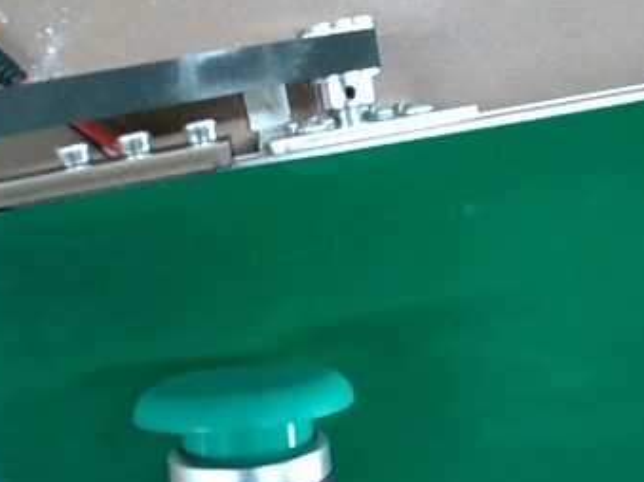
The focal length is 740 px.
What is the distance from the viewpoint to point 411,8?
224 millimetres

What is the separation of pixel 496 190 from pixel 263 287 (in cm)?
5.7

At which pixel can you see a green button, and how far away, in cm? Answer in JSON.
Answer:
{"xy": [246, 469], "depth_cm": 11.9}

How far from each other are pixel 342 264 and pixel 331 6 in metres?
0.09

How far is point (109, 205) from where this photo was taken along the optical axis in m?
0.16

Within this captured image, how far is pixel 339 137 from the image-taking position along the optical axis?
162mm

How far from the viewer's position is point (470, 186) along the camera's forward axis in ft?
0.55

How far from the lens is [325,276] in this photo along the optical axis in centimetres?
16.7

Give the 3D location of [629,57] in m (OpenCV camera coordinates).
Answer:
(0.096, -0.057, 0.234)

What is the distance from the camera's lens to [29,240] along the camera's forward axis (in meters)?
0.16

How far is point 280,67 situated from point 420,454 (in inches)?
3.96

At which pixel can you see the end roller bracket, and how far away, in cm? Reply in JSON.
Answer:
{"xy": [111, 109], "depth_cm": 16.6}

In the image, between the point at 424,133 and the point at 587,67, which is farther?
the point at 587,67

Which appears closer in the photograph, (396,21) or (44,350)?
(44,350)

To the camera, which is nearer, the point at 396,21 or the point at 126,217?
the point at 126,217

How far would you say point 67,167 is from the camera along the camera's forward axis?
0.532ft

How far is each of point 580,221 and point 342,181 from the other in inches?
2.21

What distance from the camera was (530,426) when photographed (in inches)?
7.10

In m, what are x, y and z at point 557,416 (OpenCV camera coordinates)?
(0.059, 0.044, 0.181)
